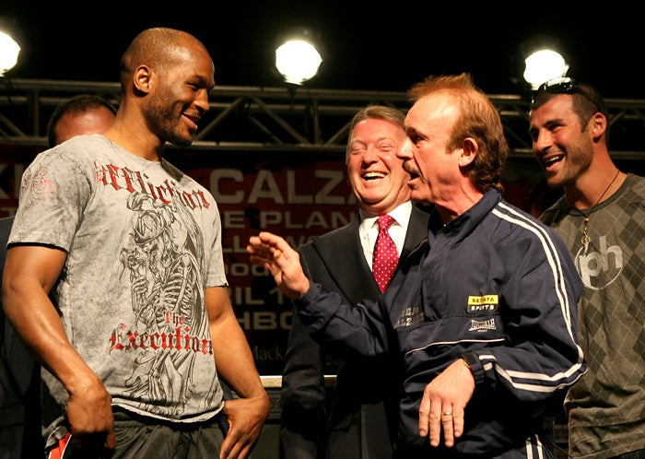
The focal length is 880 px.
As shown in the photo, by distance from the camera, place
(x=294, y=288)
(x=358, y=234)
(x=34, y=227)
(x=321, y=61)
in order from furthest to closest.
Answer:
(x=321, y=61) > (x=358, y=234) > (x=294, y=288) > (x=34, y=227)

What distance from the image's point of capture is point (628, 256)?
329 cm

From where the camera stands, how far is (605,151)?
11.8 ft

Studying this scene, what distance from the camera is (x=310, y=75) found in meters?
5.95

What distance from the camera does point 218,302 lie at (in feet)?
9.06

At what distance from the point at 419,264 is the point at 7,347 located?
141 cm

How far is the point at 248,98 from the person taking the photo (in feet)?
20.2

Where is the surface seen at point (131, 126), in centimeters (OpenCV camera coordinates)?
(-56, -30, 260)

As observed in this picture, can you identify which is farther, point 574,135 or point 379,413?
point 574,135

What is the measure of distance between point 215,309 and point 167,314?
365 millimetres

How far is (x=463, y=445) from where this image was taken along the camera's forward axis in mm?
2240

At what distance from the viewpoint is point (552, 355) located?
2.22 m

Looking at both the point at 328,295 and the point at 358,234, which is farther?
the point at 358,234

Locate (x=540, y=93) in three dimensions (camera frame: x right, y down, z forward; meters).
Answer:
(0.91, -0.57, 3.68)

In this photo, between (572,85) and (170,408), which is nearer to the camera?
(170,408)

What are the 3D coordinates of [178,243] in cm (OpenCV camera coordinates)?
(-41, 4, 249)

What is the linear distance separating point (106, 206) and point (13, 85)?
3.84 m

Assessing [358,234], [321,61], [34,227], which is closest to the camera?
[34,227]

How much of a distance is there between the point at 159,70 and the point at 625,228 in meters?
1.85

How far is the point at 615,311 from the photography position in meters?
3.22

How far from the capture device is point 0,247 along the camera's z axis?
3.02 metres

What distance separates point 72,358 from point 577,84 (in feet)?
8.11

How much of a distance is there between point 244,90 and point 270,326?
1.64 metres
